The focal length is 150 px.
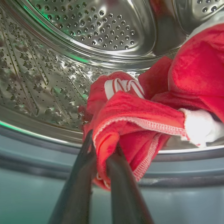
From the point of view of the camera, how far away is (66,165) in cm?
13.1

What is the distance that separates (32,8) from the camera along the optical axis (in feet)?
1.005

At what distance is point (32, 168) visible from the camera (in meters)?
0.120

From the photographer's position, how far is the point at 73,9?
1.050ft

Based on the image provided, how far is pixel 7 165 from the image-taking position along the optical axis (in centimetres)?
11.3

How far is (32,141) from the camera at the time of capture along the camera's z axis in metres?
0.133

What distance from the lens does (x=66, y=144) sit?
14.1 cm

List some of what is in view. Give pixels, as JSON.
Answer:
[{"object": "perforated steel drum", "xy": [94, 28]}]
